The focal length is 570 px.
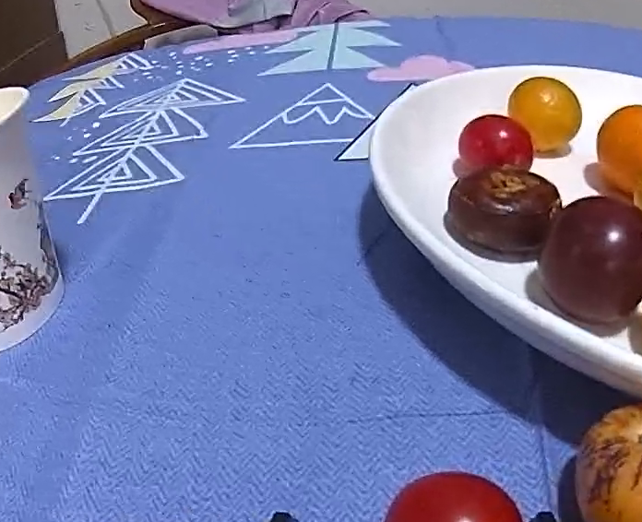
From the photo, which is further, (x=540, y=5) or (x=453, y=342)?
(x=540, y=5)

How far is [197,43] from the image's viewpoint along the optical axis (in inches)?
19.89

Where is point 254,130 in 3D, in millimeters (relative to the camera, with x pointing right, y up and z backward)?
(-40, 76, -322)

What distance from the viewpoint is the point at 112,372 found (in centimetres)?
17.8

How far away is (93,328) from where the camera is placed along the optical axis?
0.650 ft

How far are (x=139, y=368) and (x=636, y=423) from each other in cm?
14.8

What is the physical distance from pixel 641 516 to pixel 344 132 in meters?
0.25

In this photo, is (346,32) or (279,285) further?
(346,32)

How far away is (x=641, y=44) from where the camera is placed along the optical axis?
0.47 meters

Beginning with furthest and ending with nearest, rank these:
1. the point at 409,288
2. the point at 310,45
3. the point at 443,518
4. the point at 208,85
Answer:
the point at 310,45 > the point at 208,85 > the point at 409,288 > the point at 443,518

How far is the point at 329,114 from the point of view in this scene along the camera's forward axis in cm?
33.1

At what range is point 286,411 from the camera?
158 millimetres

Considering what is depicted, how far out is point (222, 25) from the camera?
0.98 metres

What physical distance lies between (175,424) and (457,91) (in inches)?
7.96

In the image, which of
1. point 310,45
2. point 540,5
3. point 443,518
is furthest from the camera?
point 540,5

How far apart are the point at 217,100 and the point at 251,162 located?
0.354 ft

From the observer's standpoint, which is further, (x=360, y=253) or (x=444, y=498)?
(x=360, y=253)

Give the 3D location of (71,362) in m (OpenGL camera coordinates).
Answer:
(-0.089, -0.031, -0.184)

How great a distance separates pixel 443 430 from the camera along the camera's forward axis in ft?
0.48

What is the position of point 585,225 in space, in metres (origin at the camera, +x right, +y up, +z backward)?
(0.075, 0.013, -0.152)

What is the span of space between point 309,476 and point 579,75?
10.60 inches

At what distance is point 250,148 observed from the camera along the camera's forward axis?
0.995ft
